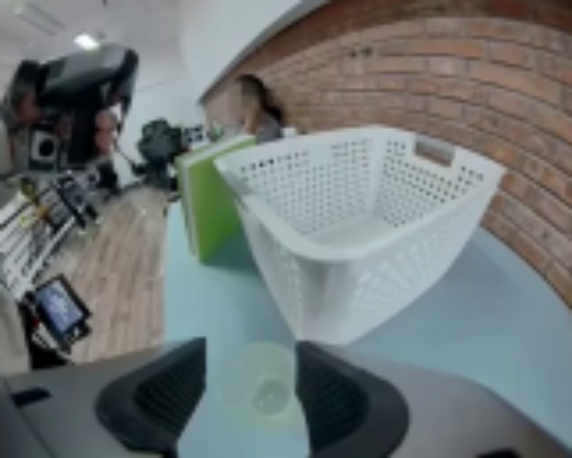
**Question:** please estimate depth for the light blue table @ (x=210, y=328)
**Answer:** Approximately 0.271m

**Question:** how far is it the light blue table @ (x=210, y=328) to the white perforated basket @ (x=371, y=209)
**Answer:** Approximately 0.436m

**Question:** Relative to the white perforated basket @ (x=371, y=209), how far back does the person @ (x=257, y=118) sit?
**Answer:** Approximately 0.578m

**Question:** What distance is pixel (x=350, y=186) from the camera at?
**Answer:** Approximately 0.403m

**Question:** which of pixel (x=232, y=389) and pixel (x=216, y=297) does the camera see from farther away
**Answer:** Pixel (x=216, y=297)

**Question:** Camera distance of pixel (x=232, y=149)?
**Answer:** Approximately 0.281m

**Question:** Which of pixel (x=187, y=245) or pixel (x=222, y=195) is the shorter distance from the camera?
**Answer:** Pixel (x=222, y=195)

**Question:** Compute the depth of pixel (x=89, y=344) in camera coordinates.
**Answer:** Approximately 0.736m

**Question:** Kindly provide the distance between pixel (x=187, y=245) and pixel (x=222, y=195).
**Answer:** Approximately 0.223m

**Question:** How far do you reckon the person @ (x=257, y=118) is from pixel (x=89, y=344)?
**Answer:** Approximately 1.942m

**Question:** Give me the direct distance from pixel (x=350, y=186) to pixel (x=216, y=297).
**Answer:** Approximately 0.354m

